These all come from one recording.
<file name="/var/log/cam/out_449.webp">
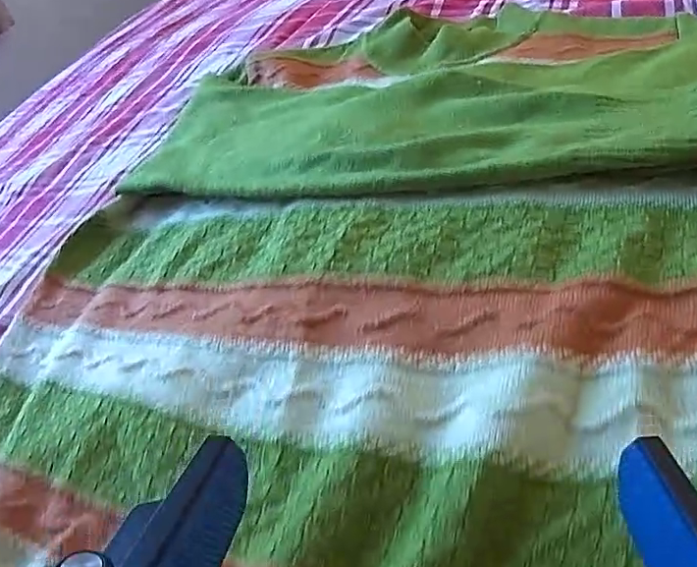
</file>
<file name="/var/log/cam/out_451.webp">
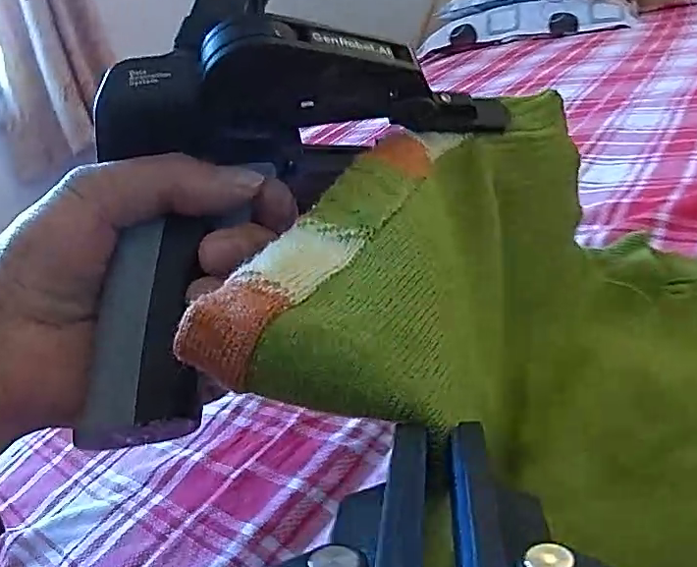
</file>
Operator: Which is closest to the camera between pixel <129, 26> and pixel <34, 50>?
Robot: Pixel <34, 50>.
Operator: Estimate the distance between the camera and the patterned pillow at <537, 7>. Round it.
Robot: Around 139 centimetres.
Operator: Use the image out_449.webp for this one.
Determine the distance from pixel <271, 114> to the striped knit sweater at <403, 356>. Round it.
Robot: Around 26 centimetres.
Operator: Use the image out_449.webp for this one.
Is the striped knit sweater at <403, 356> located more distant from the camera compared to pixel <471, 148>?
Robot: No.
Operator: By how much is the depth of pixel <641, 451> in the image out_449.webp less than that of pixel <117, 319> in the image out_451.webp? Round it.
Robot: 8 centimetres.
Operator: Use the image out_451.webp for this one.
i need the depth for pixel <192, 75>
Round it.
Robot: Around 19 centimetres.
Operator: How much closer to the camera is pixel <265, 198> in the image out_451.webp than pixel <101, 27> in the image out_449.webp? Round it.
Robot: 165 centimetres.
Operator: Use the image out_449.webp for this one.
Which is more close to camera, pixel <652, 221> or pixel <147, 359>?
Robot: Pixel <652, 221>.
